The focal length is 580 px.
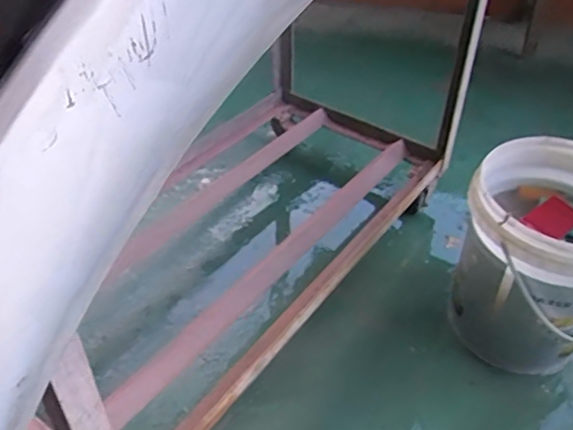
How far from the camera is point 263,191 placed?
1.45 metres

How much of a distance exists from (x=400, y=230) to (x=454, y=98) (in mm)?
347

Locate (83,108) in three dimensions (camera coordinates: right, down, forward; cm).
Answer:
(-8.5, -4.5, 25.1)

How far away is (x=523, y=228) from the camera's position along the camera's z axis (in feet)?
2.86

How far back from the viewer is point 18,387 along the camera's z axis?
12.74 inches

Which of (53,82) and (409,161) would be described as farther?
(409,161)

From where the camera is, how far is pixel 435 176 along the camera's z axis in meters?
1.32

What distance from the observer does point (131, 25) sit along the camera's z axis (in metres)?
0.25

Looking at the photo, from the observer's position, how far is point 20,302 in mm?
280

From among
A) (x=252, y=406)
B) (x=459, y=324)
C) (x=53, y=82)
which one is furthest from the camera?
(x=459, y=324)

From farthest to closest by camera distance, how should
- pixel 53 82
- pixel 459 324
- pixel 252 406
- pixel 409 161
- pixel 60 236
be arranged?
1. pixel 409 161
2. pixel 459 324
3. pixel 252 406
4. pixel 60 236
5. pixel 53 82

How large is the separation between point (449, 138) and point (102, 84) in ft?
3.67

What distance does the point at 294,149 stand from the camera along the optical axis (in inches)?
61.57

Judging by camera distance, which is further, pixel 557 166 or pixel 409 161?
pixel 409 161

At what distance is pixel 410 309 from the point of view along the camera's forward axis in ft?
3.83

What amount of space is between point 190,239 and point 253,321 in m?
0.28

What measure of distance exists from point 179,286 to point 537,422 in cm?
72.3

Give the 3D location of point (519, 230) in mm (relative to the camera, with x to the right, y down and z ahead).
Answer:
(354, 23, 870)

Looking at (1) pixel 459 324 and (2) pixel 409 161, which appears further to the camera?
(2) pixel 409 161

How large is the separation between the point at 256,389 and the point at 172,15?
860mm

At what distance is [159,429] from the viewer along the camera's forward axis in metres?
1.01

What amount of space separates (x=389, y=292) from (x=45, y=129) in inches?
40.47

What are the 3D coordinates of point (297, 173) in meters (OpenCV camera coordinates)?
(0.029, -0.106, 1.502)
